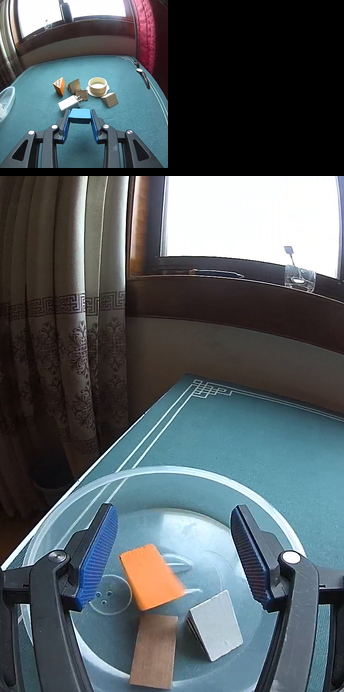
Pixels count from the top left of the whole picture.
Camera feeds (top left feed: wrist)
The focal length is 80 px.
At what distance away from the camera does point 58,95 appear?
227mm

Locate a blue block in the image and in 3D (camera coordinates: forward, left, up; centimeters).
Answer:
(80,116), at (10.2, 0.5, -4.3)

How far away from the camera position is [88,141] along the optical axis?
0.387ft

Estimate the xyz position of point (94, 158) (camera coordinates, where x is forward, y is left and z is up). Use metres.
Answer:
(0.090, -0.020, -0.124)

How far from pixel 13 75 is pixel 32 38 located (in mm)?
425

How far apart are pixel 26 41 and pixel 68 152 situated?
2.561ft

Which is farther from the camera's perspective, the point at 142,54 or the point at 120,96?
the point at 142,54

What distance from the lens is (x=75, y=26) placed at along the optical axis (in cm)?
41.2

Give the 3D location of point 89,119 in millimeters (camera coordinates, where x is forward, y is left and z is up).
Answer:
(99, -8, -48)

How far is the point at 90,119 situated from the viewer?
0.10 metres

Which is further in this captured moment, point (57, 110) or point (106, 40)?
point (106, 40)

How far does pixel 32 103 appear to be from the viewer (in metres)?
0.21

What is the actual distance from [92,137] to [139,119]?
0.355 feet

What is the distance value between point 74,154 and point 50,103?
0.486ft

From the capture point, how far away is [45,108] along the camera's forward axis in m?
0.19

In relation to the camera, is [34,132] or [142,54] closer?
[34,132]

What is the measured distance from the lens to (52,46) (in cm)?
51.3

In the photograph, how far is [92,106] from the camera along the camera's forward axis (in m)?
0.18
